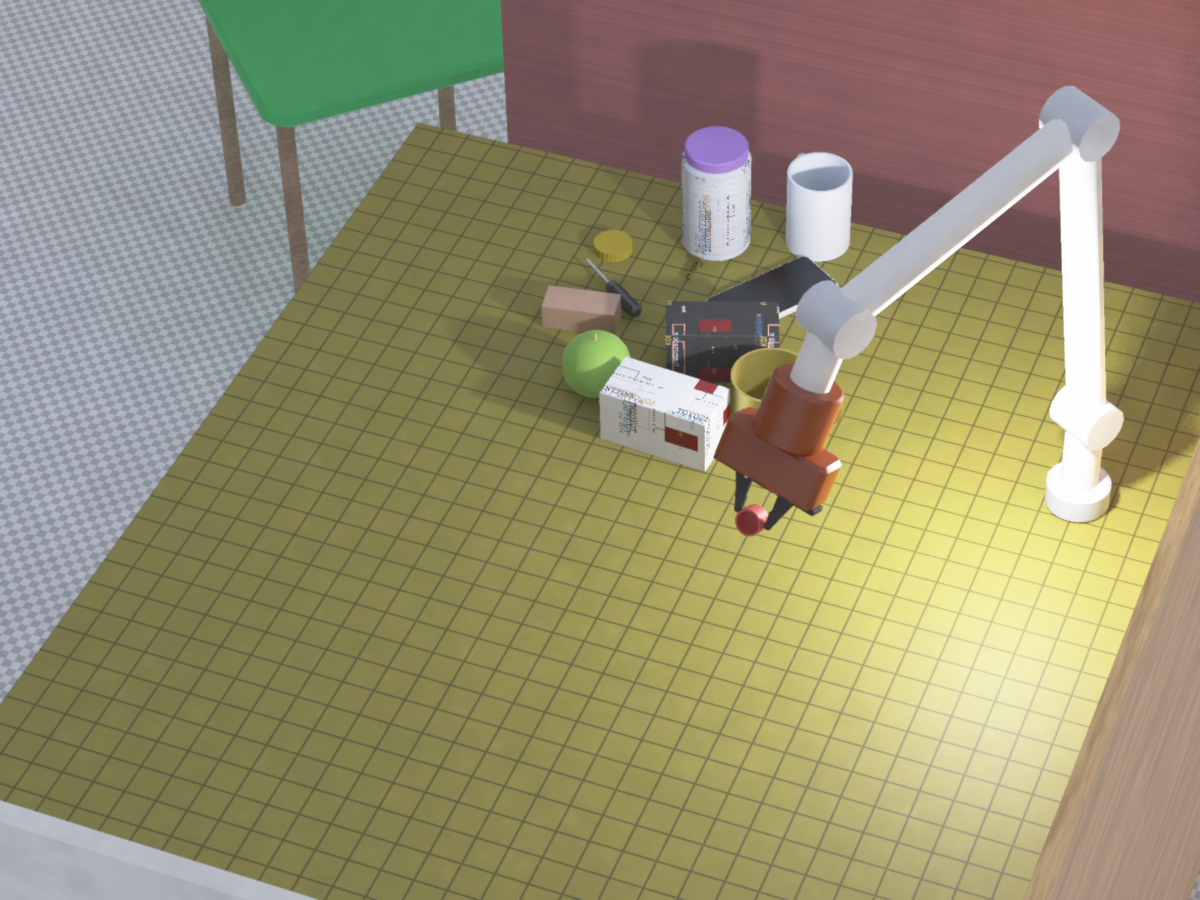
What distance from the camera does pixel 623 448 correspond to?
3.509 m

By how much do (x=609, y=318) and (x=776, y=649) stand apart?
0.532m

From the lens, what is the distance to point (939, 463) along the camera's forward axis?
3.481 m

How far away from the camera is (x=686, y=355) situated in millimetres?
3559

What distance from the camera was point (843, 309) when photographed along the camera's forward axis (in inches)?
116.11

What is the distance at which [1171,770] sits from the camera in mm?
3473

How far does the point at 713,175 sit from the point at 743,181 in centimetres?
4.1

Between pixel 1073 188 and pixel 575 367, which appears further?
pixel 575 367

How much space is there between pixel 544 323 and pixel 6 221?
6.148 feet

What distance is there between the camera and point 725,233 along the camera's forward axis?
370.7 centimetres

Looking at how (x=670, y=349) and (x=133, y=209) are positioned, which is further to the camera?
(x=133, y=209)

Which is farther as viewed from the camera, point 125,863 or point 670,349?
point 670,349

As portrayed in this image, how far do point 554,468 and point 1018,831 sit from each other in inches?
27.70

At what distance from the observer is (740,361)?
3.496 meters

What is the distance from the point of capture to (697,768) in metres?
3.164

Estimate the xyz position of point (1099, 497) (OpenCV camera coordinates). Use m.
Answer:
(0.539, 0.051, 3.389)

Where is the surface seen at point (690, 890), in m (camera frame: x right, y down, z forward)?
(0.088, 0.428, 3.051)

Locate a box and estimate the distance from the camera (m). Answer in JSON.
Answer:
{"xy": [717, 335], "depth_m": 3.537}
